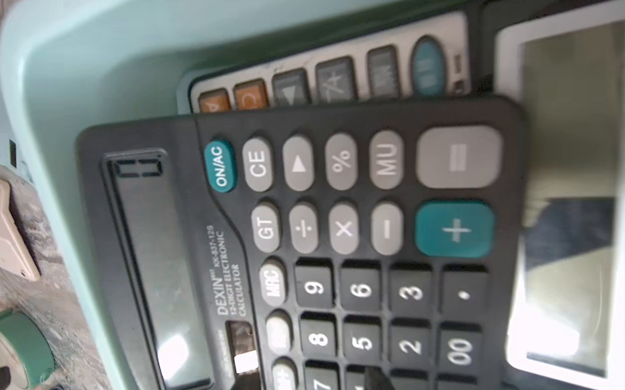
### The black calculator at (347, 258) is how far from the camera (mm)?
117mm

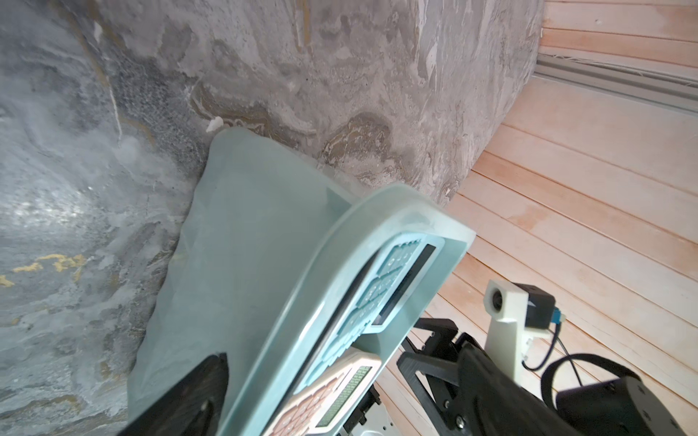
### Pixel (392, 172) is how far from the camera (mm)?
355mm

